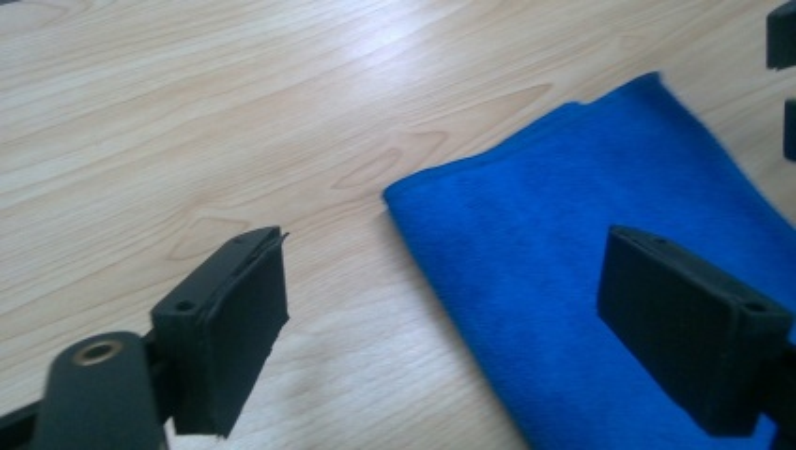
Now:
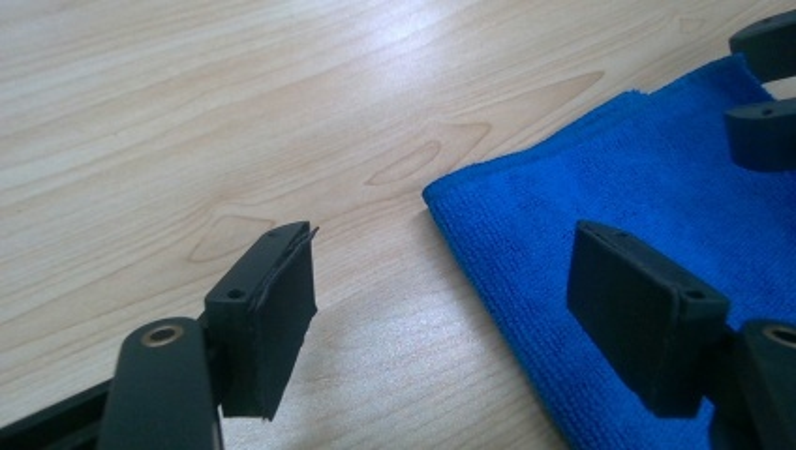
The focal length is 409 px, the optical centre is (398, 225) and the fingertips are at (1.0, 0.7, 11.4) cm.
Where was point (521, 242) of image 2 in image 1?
[467, 237]
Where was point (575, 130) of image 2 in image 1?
[521, 137]
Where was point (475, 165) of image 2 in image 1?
[429, 170]
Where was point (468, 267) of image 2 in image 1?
[420, 260]
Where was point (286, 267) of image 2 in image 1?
[246, 275]
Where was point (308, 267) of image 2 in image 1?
[277, 270]
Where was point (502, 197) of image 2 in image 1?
[452, 198]
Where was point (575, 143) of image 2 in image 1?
[520, 149]
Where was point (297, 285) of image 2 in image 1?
[262, 293]
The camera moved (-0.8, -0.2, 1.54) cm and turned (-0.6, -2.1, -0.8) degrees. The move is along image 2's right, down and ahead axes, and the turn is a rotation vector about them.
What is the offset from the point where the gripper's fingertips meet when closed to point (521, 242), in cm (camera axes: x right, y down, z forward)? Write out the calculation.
Match in image 1: (467, 237)
Lens distortion: small
Without the rotation = (467, 237) rotated by (0.6, 2.1, 0.8) degrees = (482, 234)
Disparity in x = 482 - 521 = -39 px
Pixels from centre = 482 - 398 = 84 px
Depth = (focal length × move right - pixels from centre × move ahead) / disparity = (409 × (-0.8) - 84 × 1.54) / (-39) = (-327.2 - 129.36) / (-39) = -456.56 / (-39) = 11.7 cm
Right of the camera = (x - centre x) × depth / focal length = (521 - 398) × 11.7 / 409 = 3.5 cm
Down from the camera = (y - centre y) × depth / focal length = (242 - 225) × 11.7 / 409 = 0.5 cm
Offset = (right, down, depth) - fingertips = (3.5, 0.5, 11.7) - (1.0, 0.7, 11.4) = (2.5, -0.2, 0.3) cm
Between the fingers? maybe
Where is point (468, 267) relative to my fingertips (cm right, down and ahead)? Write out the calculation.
Match in image 1: (420, 260)
Lens distortion: small
Without the rotation = (420, 260) rotated by (0.6, 2.1, 0.8) degrees = (435, 256)
Disparity in x = 435 - 468 = -33 px
Pixels from centre = 435 - 398 = 37 px
Depth = (focal length × move right - pixels from centre × move ahead) / disparity = (409 × (-0.8) - 37 × 1.54) / (-33) = (-327.2 - 56.98) / (-33) = -384.18 / (-33) = 11.6 cm
Right of the camera = (x - centre x) × depth / focal length = (468 - 398) × 11.6 / 409 = 2.0 cm
Down from the camera = (y - centre y) × depth / focal length = (267 - 225) × 11.6 / 409 = 1.2 cm
Offset = (right, down, depth) - fingertips = (2.0, 1.2, 11.6) - (1.0, 0.7, 11.4) = (1.0, 0.5, 0.2) cm
Between the fingers? yes
